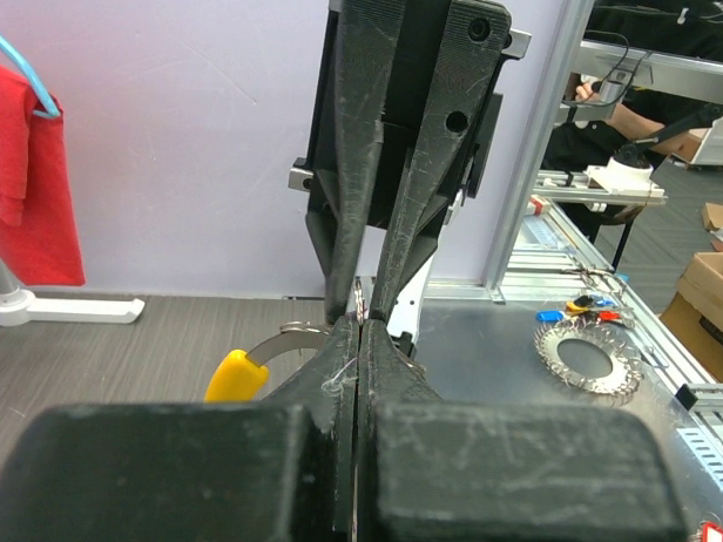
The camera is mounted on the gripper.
1. the depth at the spot at pixel x=305, y=107?
26.2in
2. the depth at the spot at pixel x=243, y=160?
27.5in
3. the depth at the spot at pixel x=448, y=431?
1.4in
4. the depth at the spot at pixel x=667, y=440?
23.9in
5. the depth at the spot at pixel x=38, y=134?
18.1in
6. the depth at the spot at pixel x=541, y=273?
36.3in
7. How far away does the spot at pixel x=502, y=239 sit from the point where this was shot?
31.6in
